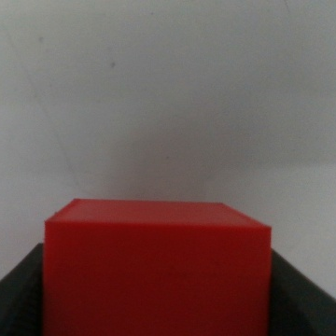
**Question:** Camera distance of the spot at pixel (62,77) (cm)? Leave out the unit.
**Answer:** 16.0

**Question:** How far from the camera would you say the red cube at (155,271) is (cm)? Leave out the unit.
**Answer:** 9.9

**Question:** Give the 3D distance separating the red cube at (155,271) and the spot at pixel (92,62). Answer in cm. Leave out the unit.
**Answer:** 9.4

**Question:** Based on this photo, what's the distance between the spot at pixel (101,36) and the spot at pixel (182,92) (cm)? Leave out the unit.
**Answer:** 3.8

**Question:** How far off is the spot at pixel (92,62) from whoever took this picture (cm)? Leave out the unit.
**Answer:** 16.2

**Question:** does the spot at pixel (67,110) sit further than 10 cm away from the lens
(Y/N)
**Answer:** Y

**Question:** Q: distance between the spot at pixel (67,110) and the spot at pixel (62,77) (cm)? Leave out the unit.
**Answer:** 1.3

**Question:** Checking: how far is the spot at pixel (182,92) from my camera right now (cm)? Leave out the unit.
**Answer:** 16.6

